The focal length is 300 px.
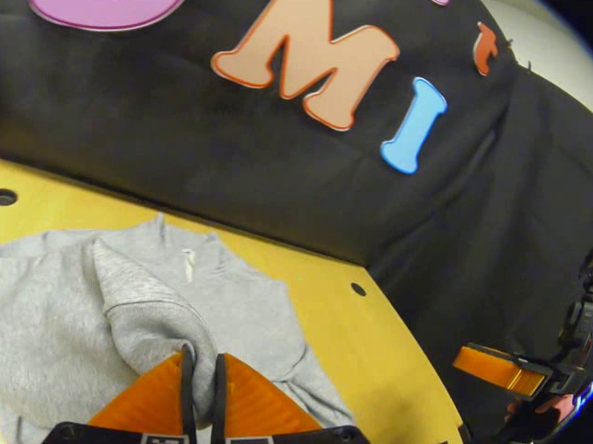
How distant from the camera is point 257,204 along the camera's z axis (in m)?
0.63

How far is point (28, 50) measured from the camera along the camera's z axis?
0.24 m

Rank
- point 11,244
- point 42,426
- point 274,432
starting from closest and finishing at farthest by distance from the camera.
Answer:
point 274,432, point 42,426, point 11,244

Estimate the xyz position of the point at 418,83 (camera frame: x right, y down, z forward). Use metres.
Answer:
(0.307, -0.352, 0.570)

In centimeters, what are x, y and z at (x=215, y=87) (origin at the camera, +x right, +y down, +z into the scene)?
(-12.0, -25.8, 43.5)

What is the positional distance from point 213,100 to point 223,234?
321 mm

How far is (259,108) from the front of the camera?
1.609 feet

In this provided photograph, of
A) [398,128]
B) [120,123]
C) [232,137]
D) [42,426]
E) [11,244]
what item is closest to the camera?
[42,426]

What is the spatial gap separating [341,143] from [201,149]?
289 millimetres

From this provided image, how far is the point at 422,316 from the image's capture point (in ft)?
2.77

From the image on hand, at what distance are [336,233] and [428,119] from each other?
1.370 ft

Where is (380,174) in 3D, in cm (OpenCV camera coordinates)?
(21.1, -13.0, 69.6)

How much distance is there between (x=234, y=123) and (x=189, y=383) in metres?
0.49

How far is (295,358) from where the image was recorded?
1.218 ft

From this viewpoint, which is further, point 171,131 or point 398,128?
point 398,128

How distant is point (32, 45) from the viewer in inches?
9.54

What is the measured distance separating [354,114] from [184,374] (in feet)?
1.95

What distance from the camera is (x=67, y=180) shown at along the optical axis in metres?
0.45

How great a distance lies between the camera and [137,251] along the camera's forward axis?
398mm

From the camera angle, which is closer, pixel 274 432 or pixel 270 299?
pixel 274 432

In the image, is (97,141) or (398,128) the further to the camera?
(398,128)

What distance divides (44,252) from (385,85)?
27.02 inches

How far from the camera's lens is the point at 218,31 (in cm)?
36.9
